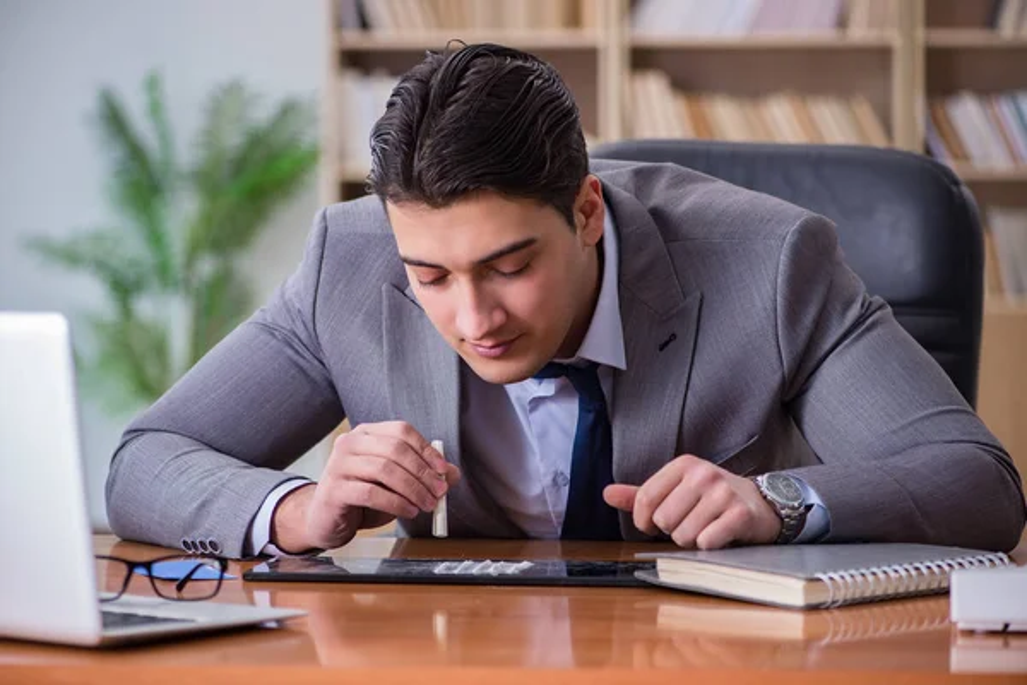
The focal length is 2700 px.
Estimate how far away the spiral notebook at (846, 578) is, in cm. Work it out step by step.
Opposite edges: (636, 557), (1009, 557)
True span ≈ 23.2 cm
Span in pixels = 1009 - 636 = 373 px
Depth = focal length · true span / span in pixels = 2700 · 23.2 / 373 = 167.9 cm
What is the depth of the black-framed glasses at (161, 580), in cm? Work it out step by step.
Opposite edges: (97, 577), (225, 577)
True span ≈ 8.4 cm
Span in pixels = 225 - 97 = 128 px
Depth = focal length · true span / span in pixels = 2700 · 8.4 / 128 = 177.2 cm
